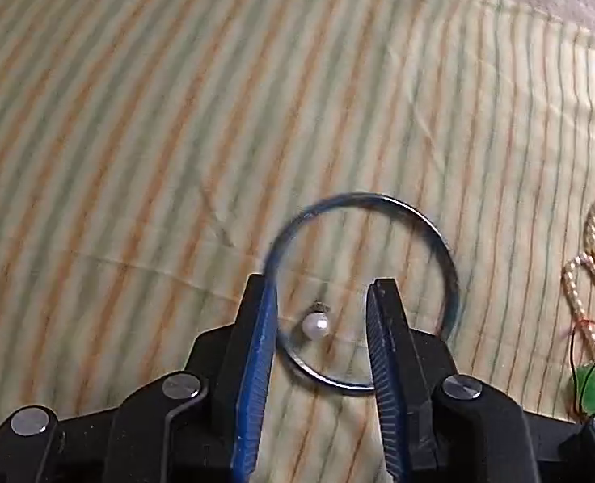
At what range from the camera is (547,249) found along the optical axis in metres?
0.192

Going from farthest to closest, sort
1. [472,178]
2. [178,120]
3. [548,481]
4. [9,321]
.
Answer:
[472,178] > [178,120] > [9,321] > [548,481]

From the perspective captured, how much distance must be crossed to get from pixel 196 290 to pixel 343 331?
52 mm

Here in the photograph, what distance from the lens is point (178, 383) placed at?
3.28 inches

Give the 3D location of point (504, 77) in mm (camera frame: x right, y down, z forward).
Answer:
(94, -72, 203)

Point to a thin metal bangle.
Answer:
(449, 279)

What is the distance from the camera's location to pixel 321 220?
17.4 cm

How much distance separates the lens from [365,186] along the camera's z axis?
0.590ft

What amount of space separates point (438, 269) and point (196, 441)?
0.421 feet

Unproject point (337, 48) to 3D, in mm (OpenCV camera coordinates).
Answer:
(16, -76, 188)

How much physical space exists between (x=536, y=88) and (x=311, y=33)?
0.109 metres

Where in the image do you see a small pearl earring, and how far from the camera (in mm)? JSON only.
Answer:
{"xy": [315, 325], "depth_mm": 166}

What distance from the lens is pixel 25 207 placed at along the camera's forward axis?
0.153 m

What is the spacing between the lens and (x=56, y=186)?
0.157 metres

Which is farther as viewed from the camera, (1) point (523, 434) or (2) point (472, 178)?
(2) point (472, 178)

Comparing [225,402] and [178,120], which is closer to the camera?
[225,402]

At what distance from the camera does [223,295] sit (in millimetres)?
163

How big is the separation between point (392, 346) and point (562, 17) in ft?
0.745

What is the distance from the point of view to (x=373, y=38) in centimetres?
19.2
